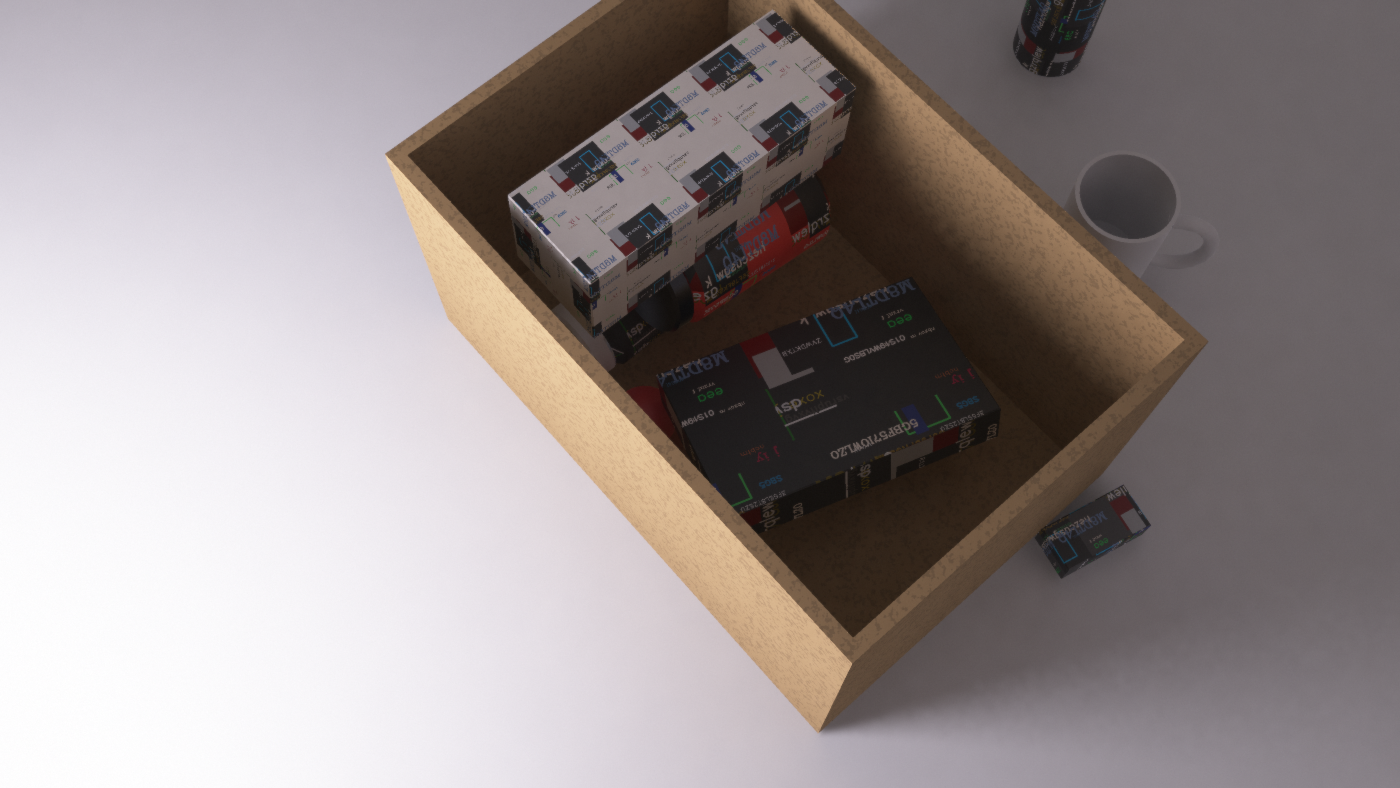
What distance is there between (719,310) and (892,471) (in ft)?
0.640

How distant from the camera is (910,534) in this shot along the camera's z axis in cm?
95.6

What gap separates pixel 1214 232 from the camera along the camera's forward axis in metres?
0.960

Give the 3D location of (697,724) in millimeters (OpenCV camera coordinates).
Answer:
(-2, 208, 914)

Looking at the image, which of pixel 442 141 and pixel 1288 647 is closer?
pixel 442 141

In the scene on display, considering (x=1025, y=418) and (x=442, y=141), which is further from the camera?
(x=1025, y=418)

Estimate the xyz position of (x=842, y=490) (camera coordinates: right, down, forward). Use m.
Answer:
(0.087, 0.059, 0.884)

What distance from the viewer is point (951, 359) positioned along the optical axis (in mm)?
908

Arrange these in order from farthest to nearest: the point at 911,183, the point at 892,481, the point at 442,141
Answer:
the point at 892,481
the point at 911,183
the point at 442,141

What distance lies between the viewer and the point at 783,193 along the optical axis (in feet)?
2.936

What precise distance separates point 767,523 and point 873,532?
0.353 ft

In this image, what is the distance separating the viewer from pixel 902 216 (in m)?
0.942

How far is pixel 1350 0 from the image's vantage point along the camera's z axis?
1.118m

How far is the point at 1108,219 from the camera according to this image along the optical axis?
103.7cm

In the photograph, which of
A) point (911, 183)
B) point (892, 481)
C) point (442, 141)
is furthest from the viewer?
point (892, 481)

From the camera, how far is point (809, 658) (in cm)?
78.1

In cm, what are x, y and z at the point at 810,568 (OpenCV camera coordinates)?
(7.2, 11.4, 94.8)

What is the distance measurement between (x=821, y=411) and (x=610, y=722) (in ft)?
0.775

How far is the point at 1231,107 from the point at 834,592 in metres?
0.481

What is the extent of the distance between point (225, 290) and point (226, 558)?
19.6cm

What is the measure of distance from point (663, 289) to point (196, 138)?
1.364 ft

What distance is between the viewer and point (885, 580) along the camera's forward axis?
94.5cm
